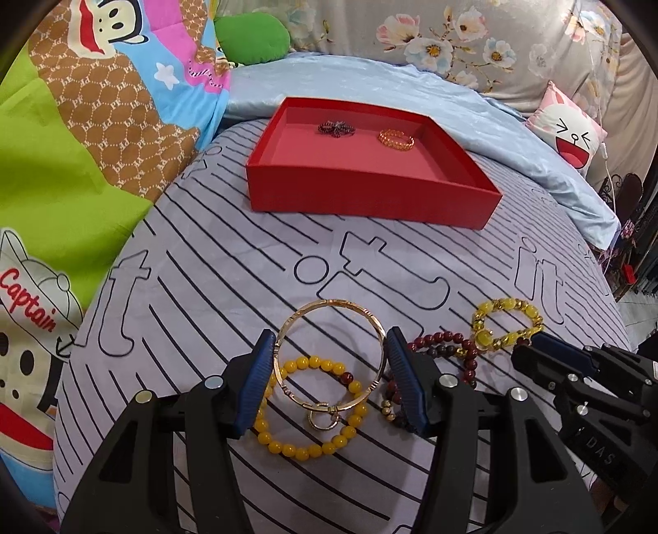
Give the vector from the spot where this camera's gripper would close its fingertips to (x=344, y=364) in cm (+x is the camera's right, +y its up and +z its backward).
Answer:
(0.9, -2.4, -1.4)

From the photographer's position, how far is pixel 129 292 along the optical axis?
0.498 ft

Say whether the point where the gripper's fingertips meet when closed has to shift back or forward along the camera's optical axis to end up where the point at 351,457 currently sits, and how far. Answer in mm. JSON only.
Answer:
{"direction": "back", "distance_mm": 20}

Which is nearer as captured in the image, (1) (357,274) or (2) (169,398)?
(2) (169,398)

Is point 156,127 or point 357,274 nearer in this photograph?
point 357,274

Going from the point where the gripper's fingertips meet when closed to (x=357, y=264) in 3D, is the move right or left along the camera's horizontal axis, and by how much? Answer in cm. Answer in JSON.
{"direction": "right", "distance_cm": 2.2}

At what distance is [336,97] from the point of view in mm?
381

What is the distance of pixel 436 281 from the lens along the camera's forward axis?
0.626 ft

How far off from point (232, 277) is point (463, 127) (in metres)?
0.49

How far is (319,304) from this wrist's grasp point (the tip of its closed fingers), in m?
0.03

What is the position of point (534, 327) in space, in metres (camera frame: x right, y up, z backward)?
(0.183, -0.054, -0.165)

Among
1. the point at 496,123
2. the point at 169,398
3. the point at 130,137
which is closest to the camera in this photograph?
the point at 169,398

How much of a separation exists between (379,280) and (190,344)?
141mm

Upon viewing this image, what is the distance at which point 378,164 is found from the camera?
29.9 centimetres

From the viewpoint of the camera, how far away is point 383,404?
0.13m

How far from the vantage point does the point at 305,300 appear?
170 mm

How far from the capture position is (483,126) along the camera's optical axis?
1.507 ft

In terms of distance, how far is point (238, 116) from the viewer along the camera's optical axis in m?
0.36

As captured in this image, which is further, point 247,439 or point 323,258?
point 323,258

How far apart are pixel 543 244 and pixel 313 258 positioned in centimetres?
30.3

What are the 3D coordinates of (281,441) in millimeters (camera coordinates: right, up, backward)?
(-26, -96, -113)

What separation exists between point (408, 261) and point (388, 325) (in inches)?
2.45

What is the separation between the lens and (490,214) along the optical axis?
219 mm

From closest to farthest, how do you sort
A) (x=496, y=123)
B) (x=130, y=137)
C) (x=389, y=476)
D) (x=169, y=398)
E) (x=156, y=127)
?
(x=169, y=398) < (x=389, y=476) < (x=130, y=137) < (x=156, y=127) < (x=496, y=123)

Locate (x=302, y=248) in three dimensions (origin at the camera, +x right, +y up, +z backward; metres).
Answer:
(-0.021, 0.015, -0.199)

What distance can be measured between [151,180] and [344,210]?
235mm

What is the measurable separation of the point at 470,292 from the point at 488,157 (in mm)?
364
